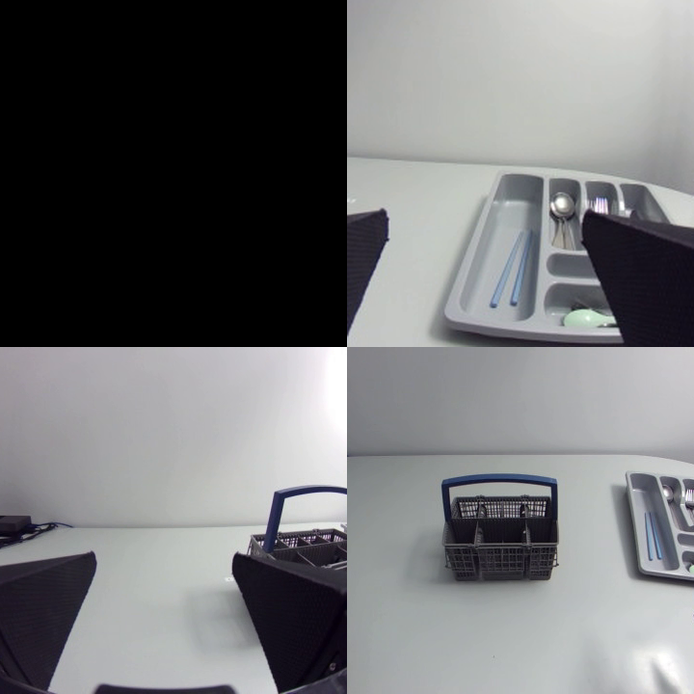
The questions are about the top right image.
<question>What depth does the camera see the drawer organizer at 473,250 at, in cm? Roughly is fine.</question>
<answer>Its depth is about 36 cm.</answer>
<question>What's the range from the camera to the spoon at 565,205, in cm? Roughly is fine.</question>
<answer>It's about 55 cm away.</answer>
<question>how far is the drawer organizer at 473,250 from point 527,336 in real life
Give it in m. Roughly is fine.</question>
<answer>My estimate is 0.13 m.</answer>
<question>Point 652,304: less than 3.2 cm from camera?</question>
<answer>No</answer>
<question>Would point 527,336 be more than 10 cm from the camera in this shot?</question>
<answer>Yes</answer>
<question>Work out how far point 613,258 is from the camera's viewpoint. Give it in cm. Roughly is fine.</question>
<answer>9 cm from the camera.</answer>
